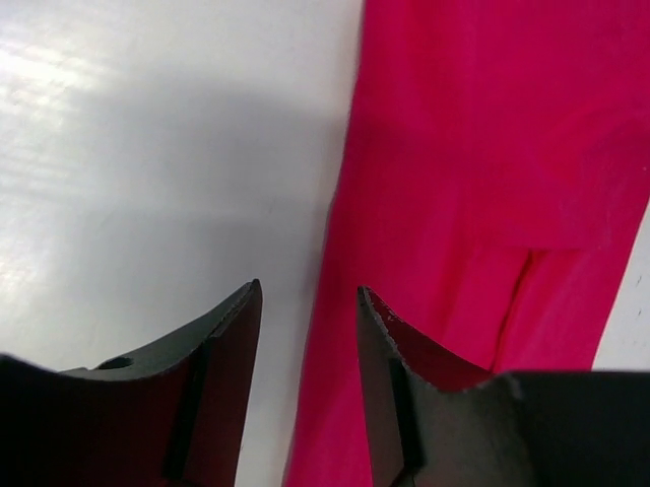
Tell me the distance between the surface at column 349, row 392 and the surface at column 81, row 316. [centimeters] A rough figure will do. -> Taking depth into account, the surface at column 349, row 392 and the surface at column 81, row 316 are 13 cm apart.
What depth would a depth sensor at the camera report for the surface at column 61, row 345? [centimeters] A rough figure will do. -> The surface at column 61, row 345 appears at a camera distance of 15 cm.
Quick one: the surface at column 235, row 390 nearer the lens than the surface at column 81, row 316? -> yep
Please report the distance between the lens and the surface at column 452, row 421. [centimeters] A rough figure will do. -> Along the camera's viewing axis, the surface at column 452, row 421 is 5 cm out.
